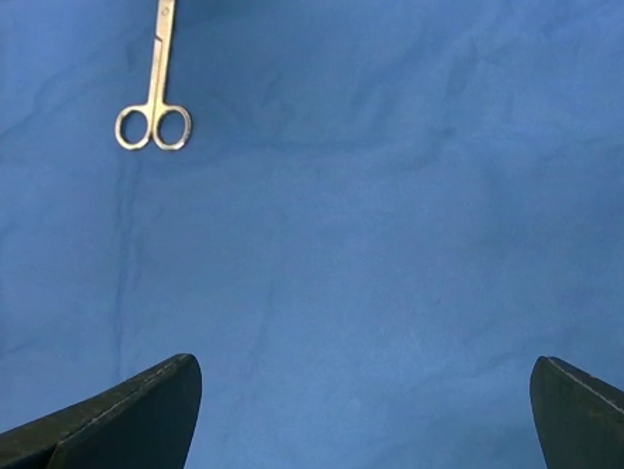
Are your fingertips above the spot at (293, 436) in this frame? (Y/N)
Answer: Y.
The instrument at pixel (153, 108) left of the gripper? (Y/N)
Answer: Y
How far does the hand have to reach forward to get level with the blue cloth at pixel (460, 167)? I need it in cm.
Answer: Approximately 15.9 cm.
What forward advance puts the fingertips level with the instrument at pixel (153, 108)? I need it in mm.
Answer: 228 mm.
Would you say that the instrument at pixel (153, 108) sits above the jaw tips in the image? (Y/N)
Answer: Y.
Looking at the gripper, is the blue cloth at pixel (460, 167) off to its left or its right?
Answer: My answer: right.
